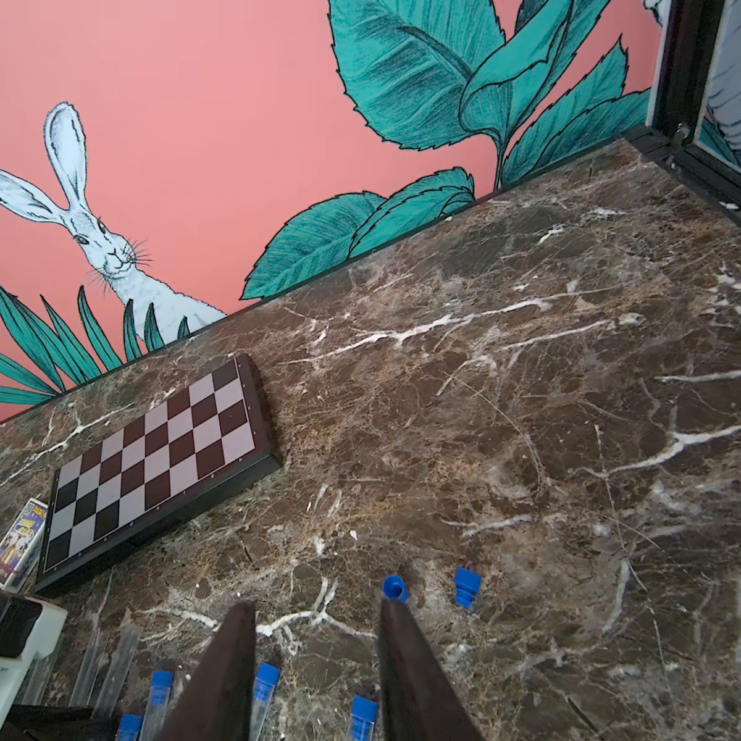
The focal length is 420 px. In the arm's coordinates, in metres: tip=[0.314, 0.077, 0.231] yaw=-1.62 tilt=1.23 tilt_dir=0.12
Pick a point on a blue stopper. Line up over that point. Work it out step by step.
Blue stopper: pixel (393, 585)
Going straight down, the gripper lands at: (470, 716)
Error right in the image ≈ -0.034 m
Error up in the image ≈ 0.069 m
Image right, in the arm's axes = (cos(yaw), sin(yaw)) = (cos(-1.62), sin(-1.62)) = (-0.049, -0.999)
Image up, in the arm's axes = (-sin(yaw), cos(yaw)) = (0.999, -0.049)
Move = error right * image right + error up * image up = -0.034 * (-0.049, -0.999) + 0.069 * (0.999, -0.049) = (0.071, 0.031) m
Target = tip + move = (0.314, 0.077) + (0.071, 0.031) = (0.385, 0.108) m
Length of the move = sqrt(0.071^2 + 0.031^2) = 0.077 m
Lined up already (within 0.02 m)? 0.077 >= 0.02, so no
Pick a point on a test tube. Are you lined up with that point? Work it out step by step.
Test tube: pixel (269, 675)
Going straight down, the gripper lands at: (470, 716)
Error right in the image ≈ -0.131 m
Error up in the image ≈ 0.025 m
Image right, in the arm's axes = (cos(yaw), sin(yaw)) = (cos(-1.62), sin(-1.62)) = (-0.049, -0.999)
Image up, in the arm's axes = (-sin(yaw), cos(yaw)) = (0.999, -0.049)
Move = error right * image right + error up * image up = -0.131 * (-0.049, -0.999) + 0.025 * (0.999, -0.049) = (0.031, 0.130) m
Target = tip + move = (0.314, 0.077) + (0.031, 0.130) = (0.345, 0.207) m
Length of the move = sqrt(0.031^2 + 0.130^2) = 0.134 m
Lined up (within 0.02 m)? 0.134 >= 0.02, so no
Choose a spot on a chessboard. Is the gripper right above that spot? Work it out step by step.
Chessboard: pixel (195, 451)
Going straight down, the gripper lands at: (470, 716)
Error right in the image ≈ -0.218 m
Error up in the image ≈ 0.205 m
Image right, in the arm's axes = (cos(yaw), sin(yaw)) = (cos(-1.62), sin(-1.62)) = (-0.049, -0.999)
Image up, in the arm's axes = (-sin(yaw), cos(yaw)) = (0.999, -0.049)
Move = error right * image right + error up * image up = -0.218 * (-0.049, -0.999) + 0.205 * (0.999, -0.049) = (0.215, 0.208) m
Target = tip + move = (0.314, 0.077) + (0.215, 0.208) = (0.529, 0.285) m
Length of the move = sqrt(0.215^2 + 0.208^2) = 0.299 m
Lined up (within 0.02 m)? 0.299 >= 0.02, so no
